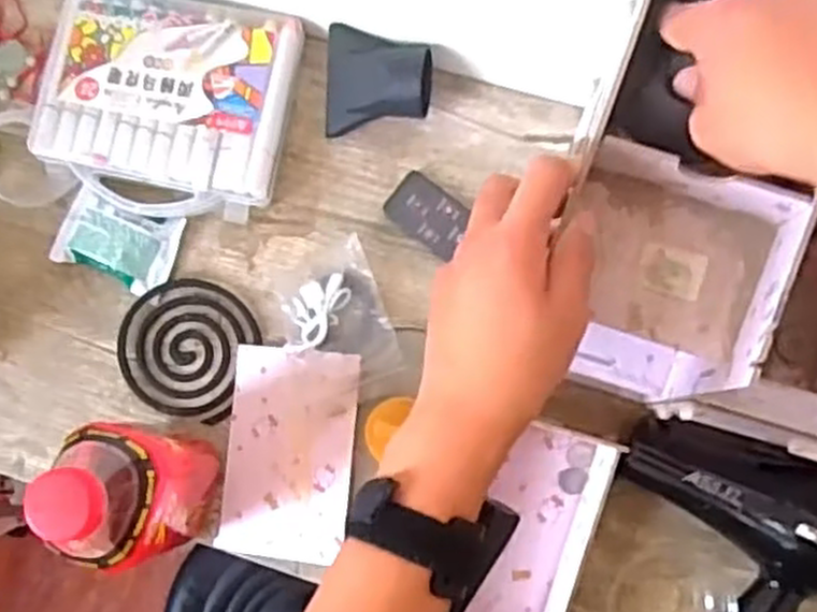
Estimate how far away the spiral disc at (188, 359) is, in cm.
67.3
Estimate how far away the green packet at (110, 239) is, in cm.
66.4
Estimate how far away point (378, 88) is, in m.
0.611
